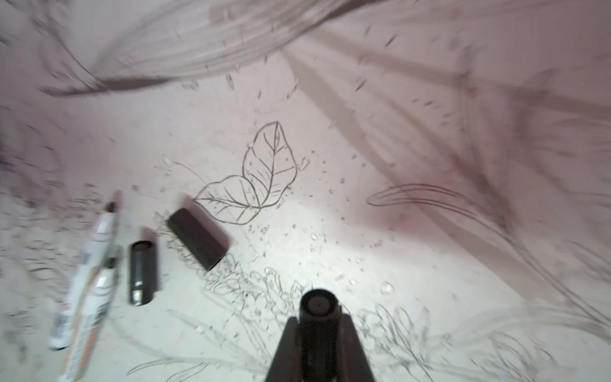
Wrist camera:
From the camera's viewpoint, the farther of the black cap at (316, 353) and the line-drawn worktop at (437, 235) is the line-drawn worktop.
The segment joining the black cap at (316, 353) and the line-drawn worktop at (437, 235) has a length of 2.9 inches.
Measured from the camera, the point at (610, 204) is 3.9 inches away.
